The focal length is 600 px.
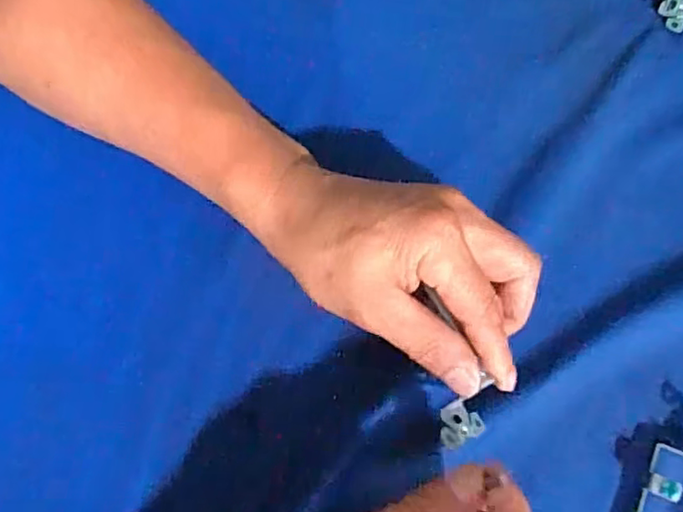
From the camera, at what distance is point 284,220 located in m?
0.285

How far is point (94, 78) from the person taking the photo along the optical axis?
0.289 meters

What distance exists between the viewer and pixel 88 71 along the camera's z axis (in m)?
0.288

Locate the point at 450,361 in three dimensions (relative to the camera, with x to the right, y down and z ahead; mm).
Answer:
(49, 47, 280)

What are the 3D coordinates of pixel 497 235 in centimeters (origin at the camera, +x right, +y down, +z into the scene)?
(7.3, -1.0, 28.4)

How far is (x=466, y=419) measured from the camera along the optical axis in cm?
30.3

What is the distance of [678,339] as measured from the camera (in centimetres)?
34.0

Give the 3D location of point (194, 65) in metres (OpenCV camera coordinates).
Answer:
(-0.075, -0.098, 0.302)

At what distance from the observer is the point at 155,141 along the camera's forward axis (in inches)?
11.71

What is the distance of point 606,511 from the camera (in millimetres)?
332

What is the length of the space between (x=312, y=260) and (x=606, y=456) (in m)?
0.196

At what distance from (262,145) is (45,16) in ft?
0.399

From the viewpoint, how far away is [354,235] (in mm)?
269

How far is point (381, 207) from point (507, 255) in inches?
2.53

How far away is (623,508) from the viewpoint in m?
0.332

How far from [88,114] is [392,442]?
236 mm

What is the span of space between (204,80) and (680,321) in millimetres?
289
